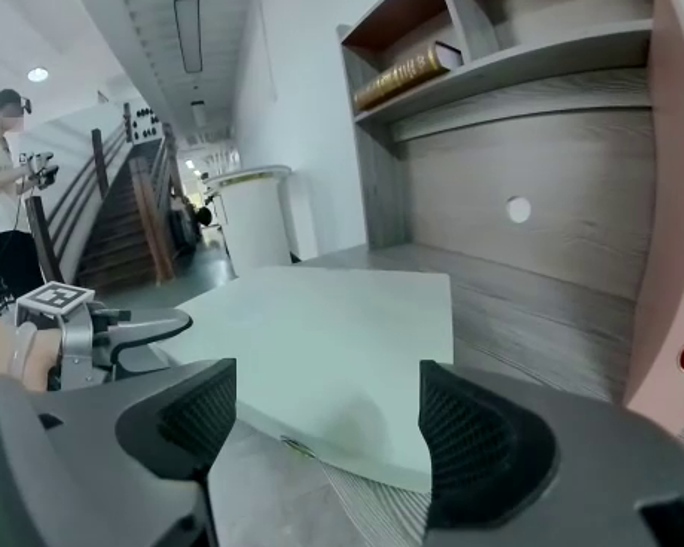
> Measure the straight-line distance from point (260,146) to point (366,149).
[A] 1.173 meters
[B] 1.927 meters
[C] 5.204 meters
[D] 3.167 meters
B
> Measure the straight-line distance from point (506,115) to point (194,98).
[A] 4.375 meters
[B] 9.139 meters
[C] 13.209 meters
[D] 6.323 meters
A
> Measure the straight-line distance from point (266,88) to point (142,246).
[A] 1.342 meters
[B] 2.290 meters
B
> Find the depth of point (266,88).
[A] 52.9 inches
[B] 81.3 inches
A
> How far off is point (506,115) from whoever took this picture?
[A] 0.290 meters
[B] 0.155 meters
A
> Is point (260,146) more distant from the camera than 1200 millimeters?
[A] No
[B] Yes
B
